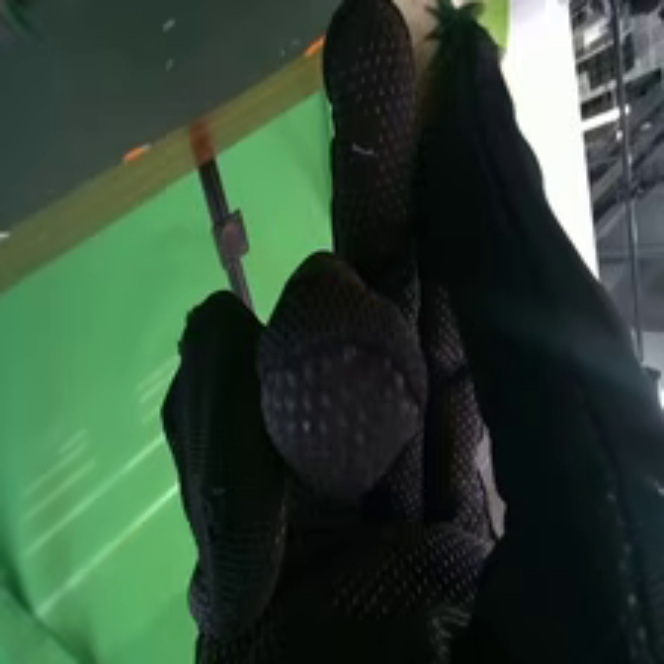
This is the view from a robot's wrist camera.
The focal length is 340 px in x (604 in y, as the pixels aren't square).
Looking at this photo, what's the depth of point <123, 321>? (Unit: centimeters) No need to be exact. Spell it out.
One hundred five centimetres
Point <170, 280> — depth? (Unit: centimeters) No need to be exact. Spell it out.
One hundred nine centimetres
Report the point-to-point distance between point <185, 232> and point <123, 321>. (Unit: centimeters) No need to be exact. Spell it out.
Twenty-five centimetres
